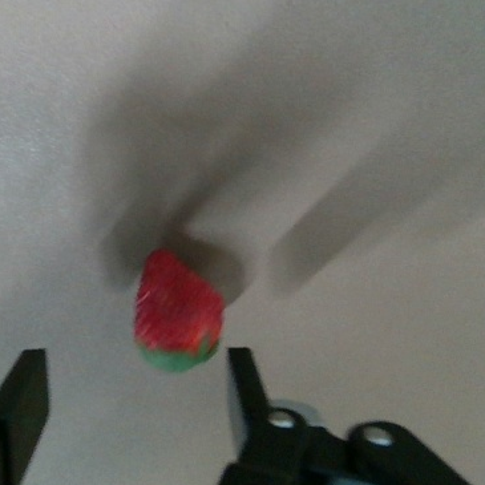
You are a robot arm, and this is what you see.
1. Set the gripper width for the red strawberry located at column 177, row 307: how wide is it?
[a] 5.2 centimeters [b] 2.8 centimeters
[b]
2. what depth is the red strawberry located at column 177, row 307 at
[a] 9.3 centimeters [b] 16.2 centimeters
[b]
